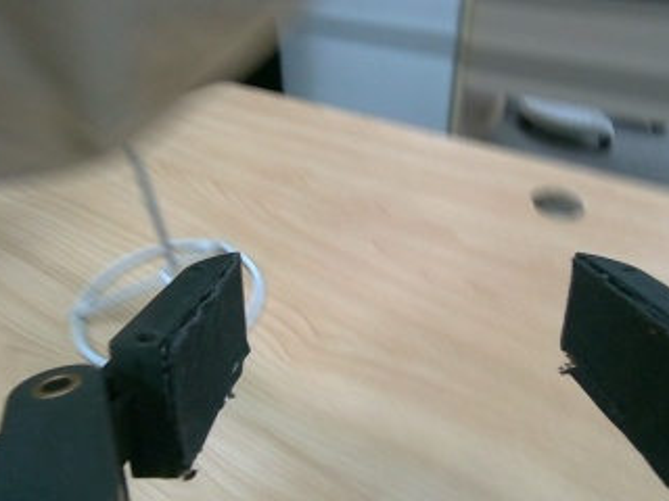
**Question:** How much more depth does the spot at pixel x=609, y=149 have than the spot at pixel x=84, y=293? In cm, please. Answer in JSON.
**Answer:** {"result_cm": 134.2}

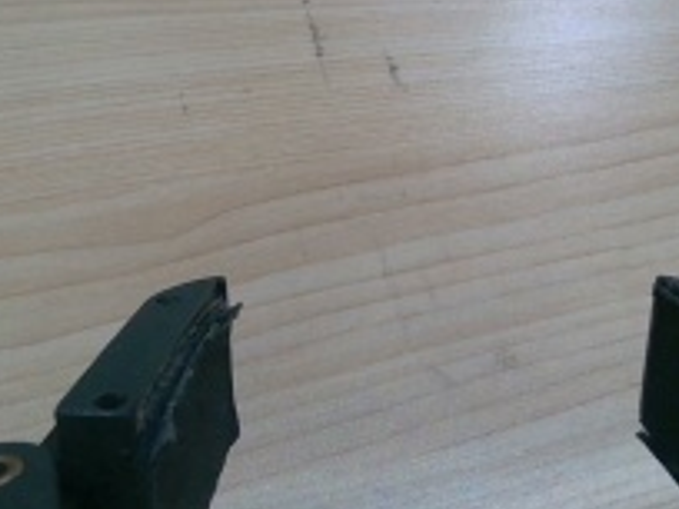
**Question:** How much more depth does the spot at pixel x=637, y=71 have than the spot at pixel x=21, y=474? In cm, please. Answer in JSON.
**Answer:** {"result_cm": 16.1}

